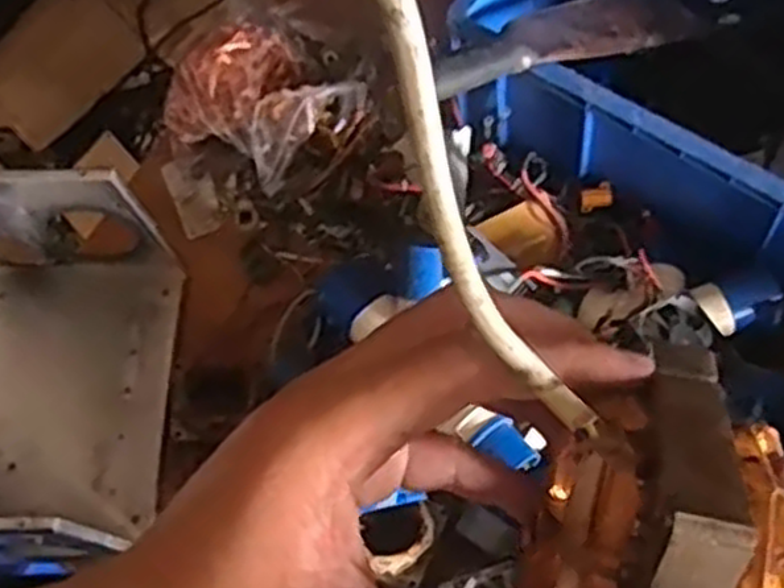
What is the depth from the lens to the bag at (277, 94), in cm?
92.6
